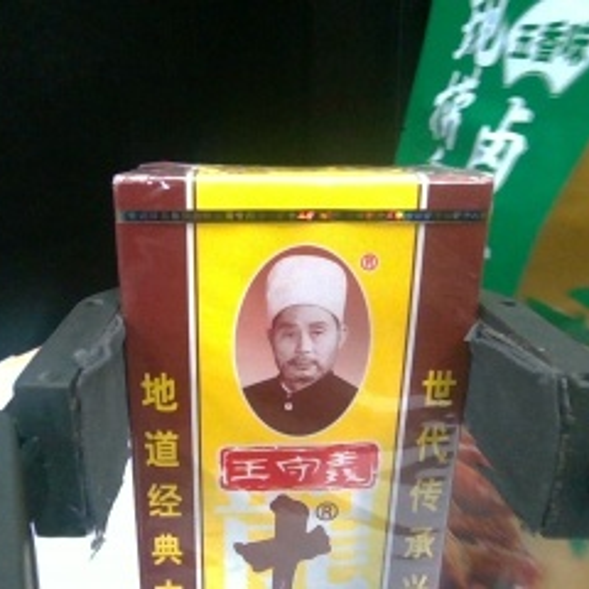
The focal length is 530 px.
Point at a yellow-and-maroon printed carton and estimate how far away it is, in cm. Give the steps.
Location: (300, 271)
Edge pixels: (128, 376), (467, 376)
Apparent size = 467 - 128 = 339 px
Physical size ~ 5.7 cm
Distance from the camera = focal length * physical size / apparent size = 530 * 5.7 / 339 = 8.9 cm
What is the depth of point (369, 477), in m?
0.095
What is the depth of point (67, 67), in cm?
105.6
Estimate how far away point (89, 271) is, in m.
1.243
